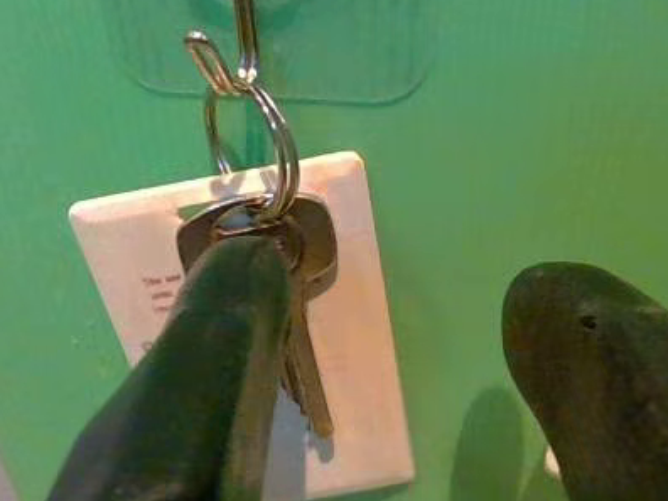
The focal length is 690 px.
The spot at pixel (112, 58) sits 12.8cm from the camera.
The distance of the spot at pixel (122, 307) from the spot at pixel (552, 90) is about 9.1cm.
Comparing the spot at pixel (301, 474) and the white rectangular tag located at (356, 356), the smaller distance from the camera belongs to the white rectangular tag located at (356, 356).
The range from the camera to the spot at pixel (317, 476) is 16.0cm.
